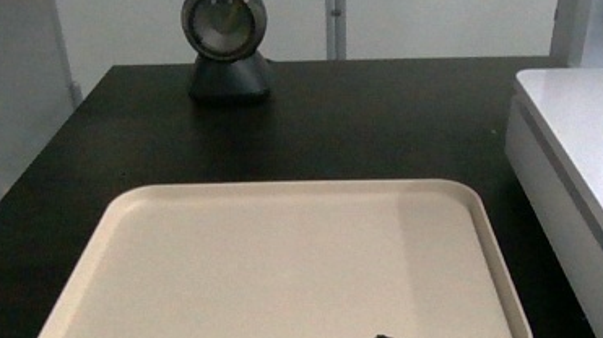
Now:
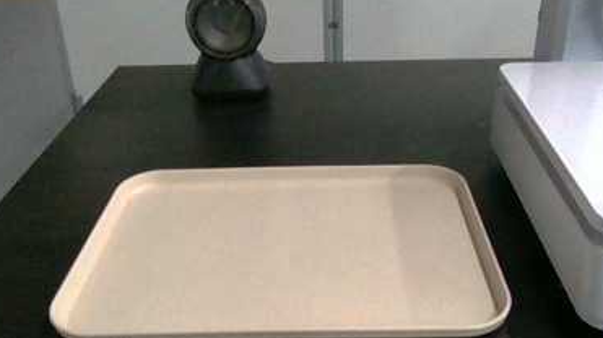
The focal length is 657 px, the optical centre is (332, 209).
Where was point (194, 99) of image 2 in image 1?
[191, 103]
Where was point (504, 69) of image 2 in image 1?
[520, 76]
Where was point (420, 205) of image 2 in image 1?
[431, 225]
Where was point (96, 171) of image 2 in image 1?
[89, 184]
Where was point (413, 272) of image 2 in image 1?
[425, 303]
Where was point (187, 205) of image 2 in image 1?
[184, 224]
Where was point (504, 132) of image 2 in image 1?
[521, 145]
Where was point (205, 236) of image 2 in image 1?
[203, 260]
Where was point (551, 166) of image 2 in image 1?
[576, 191]
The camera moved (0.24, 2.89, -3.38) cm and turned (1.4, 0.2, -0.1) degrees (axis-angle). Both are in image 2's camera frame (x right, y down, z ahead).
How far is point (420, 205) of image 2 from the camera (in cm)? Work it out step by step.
In image 1: (431, 225)
Lens distortion: small
Without the rotation = (431, 225) rotated by (-1.4, -0.2, 0.1) degrees = (429, 241)
Parallax in y = 241 - 205 = 36 px
Pixels from centre = 241 - 209 = 32 px
Depth = (focal length · move down - pixels from centre · move ahead) / parallax = (657 · 2.89 - 32 · (-3.38)) / 36 = (1898.73 - (-108.16)) / 36 = 2006.89 / 36 = 55.7 cm
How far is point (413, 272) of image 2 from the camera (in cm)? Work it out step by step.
In image 1: (425, 303)
Lens distortion: small
Without the rotation = (425, 303) rotated by (-1.4, -0.2, 0.1) degrees = (423, 320)
Parallax in y = 320 - 272 = 48 px
Pixels from centre = 320 - 209 = 111 px
Depth = (focal length · move down - pixels from centre · move ahead) / parallax = (657 · 2.89 - 111 · (-3.38)) / 48 = (1898.73 - (-375.18)) / 48 = 2273.91 / 48 = 47.4 cm
